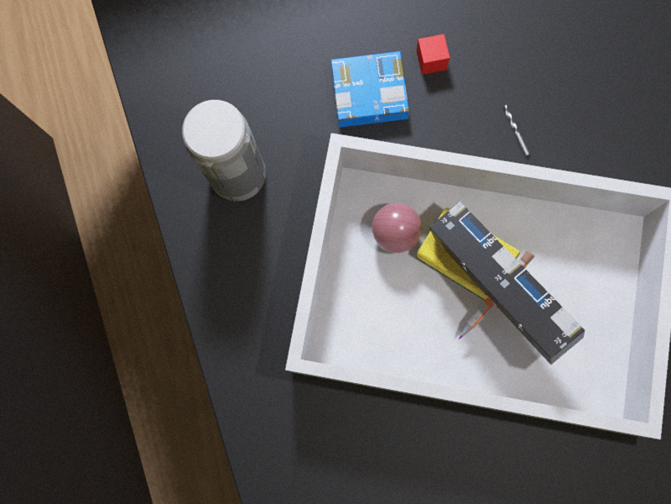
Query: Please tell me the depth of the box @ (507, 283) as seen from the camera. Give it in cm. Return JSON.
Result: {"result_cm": 72.7}
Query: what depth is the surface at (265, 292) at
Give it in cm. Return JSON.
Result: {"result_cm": 83.4}
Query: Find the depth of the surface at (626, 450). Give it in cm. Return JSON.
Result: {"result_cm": 78.6}
